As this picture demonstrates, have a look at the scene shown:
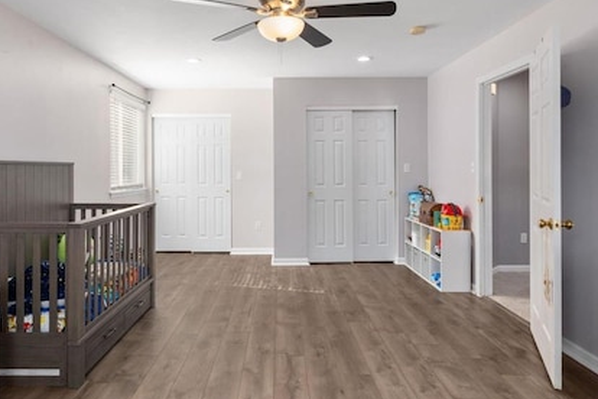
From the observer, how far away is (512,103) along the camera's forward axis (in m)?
5.08

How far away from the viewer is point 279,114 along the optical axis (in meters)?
5.20

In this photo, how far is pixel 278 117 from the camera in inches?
205

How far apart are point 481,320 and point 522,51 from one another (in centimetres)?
216

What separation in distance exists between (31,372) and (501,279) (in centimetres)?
454

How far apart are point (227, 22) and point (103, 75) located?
205cm

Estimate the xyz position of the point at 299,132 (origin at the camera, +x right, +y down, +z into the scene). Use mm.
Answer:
(-2, -869, 5222)

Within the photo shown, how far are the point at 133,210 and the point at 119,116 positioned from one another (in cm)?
228

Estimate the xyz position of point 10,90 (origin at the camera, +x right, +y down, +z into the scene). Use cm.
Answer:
(-211, -80, 285)

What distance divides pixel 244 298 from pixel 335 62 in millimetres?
2648

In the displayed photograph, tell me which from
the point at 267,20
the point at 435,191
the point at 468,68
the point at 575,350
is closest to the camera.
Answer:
the point at 267,20

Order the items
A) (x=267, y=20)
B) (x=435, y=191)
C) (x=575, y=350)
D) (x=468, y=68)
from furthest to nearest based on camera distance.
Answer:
1. (x=435, y=191)
2. (x=468, y=68)
3. (x=575, y=350)
4. (x=267, y=20)

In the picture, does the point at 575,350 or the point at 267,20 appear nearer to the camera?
the point at 267,20

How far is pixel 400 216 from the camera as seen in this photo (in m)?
5.39

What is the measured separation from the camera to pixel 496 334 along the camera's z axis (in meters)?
3.17

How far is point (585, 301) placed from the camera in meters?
2.69

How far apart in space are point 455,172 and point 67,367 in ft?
12.9

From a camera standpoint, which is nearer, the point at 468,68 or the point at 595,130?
the point at 595,130

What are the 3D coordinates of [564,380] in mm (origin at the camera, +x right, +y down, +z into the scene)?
(1504, 1024, 2514)

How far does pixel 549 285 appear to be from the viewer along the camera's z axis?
2.51 metres

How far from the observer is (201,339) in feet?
9.83

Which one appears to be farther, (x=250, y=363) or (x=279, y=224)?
(x=279, y=224)

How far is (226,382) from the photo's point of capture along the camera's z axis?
7.85 ft
